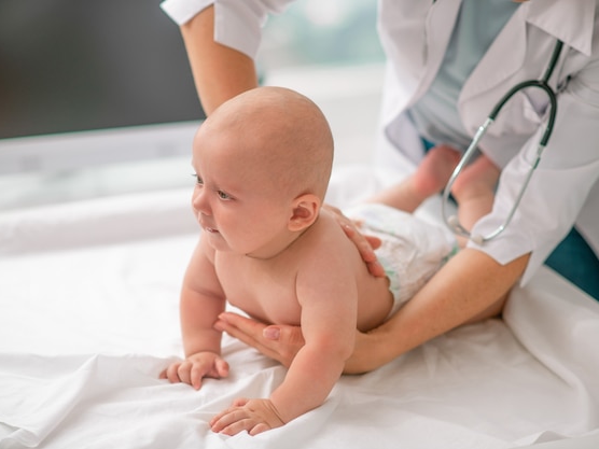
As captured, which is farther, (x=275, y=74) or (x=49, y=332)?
(x=275, y=74)

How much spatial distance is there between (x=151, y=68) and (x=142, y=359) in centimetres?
109

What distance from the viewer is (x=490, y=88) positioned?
1434 mm

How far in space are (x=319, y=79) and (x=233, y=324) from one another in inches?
84.4

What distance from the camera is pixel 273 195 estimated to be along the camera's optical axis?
1030 millimetres

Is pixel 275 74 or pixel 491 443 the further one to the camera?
pixel 275 74

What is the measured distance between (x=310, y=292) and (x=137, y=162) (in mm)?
1208

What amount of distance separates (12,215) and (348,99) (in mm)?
1638

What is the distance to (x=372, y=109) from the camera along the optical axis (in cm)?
301

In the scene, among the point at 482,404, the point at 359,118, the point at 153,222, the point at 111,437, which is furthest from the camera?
the point at 359,118

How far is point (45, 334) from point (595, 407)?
0.95m

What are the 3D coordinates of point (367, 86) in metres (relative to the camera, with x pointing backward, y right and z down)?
(-3.12, 0.29, -0.59)

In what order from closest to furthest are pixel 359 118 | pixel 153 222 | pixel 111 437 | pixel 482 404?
pixel 111 437 → pixel 482 404 → pixel 153 222 → pixel 359 118

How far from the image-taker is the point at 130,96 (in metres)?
2.05

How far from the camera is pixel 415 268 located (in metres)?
1.33

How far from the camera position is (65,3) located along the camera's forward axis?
1.91 metres

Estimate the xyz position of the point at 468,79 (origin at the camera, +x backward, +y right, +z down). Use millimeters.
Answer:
(-1456, 340, -293)

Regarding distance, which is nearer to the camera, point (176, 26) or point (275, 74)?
point (176, 26)

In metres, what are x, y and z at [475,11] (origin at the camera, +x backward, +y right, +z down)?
(-1.43, 0.35, -0.42)

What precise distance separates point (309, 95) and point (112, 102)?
1.16 metres

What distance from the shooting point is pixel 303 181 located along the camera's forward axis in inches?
40.9

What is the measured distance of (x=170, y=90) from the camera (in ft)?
6.84

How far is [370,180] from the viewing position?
192cm
